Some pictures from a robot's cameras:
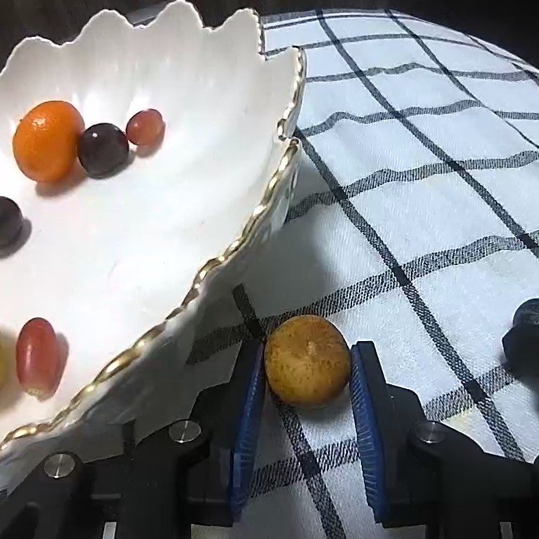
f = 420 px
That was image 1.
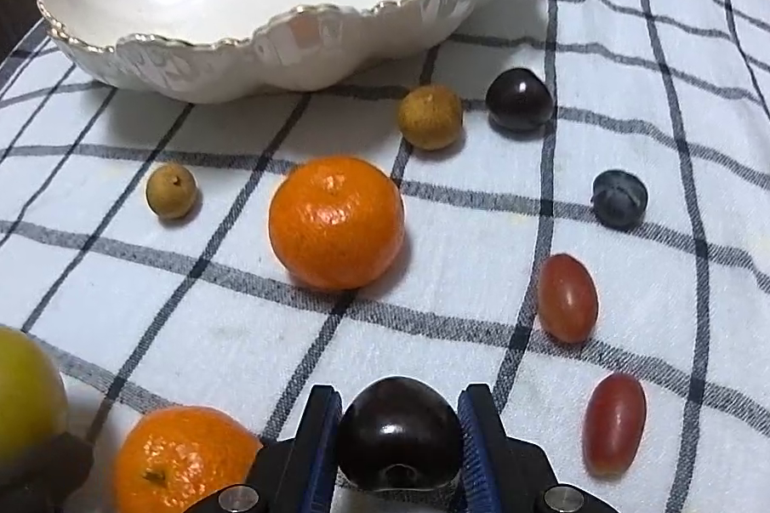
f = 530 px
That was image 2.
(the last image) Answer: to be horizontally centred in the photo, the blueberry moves left.
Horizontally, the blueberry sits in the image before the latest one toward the left.
